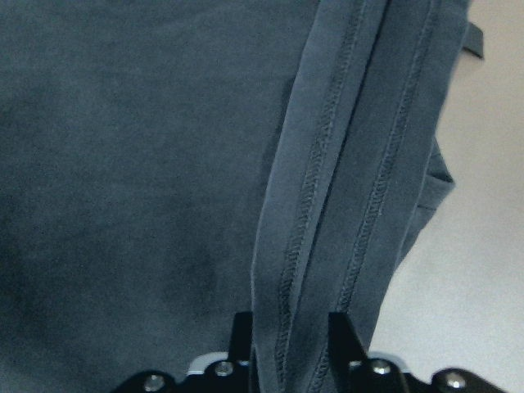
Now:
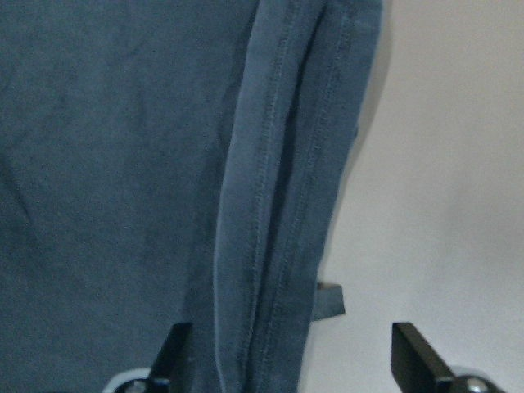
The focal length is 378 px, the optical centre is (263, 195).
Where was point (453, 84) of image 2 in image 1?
out of view
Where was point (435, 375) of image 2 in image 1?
on the gripper
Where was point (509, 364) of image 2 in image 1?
out of view
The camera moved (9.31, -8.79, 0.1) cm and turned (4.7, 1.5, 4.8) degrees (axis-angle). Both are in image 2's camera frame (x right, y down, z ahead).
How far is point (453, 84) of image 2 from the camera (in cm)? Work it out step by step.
Same point in image 1: out of view, so can't triangulate
Depth: about 27.5 cm
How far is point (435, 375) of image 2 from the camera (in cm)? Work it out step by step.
Same point in image 1: it moves with the camera, so can't triangulate
Depth: about 11.1 cm
